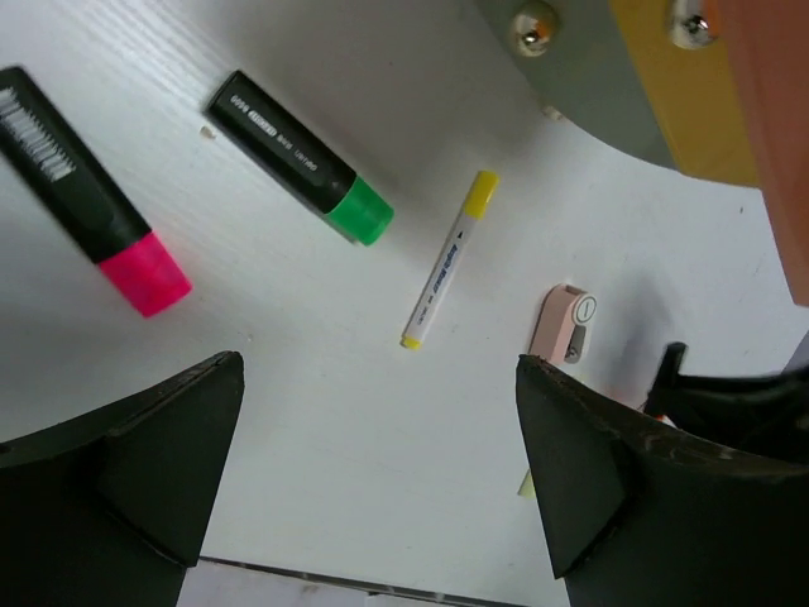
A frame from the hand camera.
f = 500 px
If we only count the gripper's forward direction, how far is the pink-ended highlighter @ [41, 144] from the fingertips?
approximately 8.1 cm

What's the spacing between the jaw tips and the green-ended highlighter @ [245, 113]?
approximately 13.8 cm

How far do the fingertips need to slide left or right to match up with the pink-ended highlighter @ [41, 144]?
12.8 cm left

